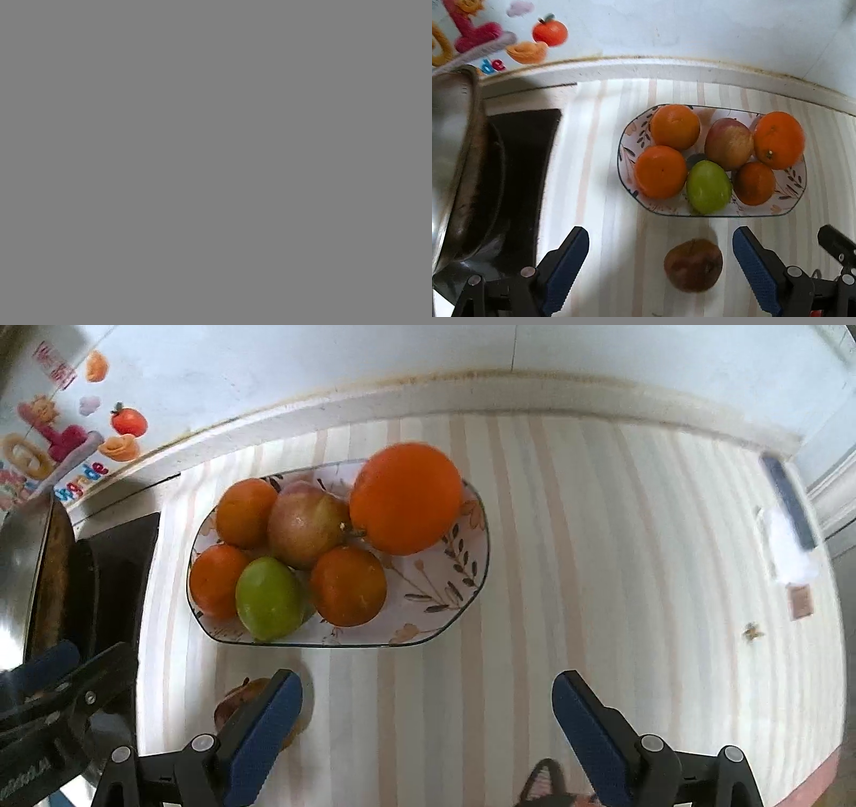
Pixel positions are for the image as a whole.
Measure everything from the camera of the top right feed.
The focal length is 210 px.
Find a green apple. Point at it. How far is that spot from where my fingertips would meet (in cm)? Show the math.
Where the fingertips would meet: at (659, 225), depth ~ 13.1 cm
Green apple: at (708, 187), depth ~ 22.5 cm
Forward = object depth - fingertip depth = 22.5 - 13.1 = 9.4 cm
Right of the fingertips ~ 5.3 cm
Down from the fingertips ~ -1.7 cm
Total distance = sqrt(forward**2 + right**2 + down**2) = sqrt(9.4**2 + 5.3**2 + (-1.7)**2) = 10.9 cm
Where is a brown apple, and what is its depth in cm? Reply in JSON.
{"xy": [693, 265], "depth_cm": 19.6}
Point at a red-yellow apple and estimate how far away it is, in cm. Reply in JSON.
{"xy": [728, 143], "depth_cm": 23.4}
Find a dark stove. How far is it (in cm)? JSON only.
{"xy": [528, 178], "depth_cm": 27.6}
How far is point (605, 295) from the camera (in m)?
0.233
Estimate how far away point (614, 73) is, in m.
0.326
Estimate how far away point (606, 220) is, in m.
0.266
